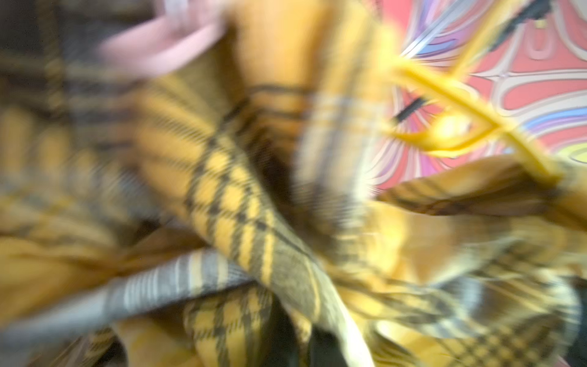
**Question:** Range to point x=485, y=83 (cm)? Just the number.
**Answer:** 61.0

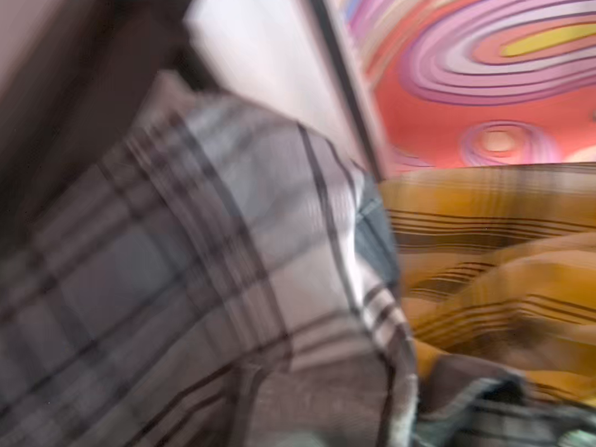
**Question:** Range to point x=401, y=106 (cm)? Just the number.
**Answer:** 61.6

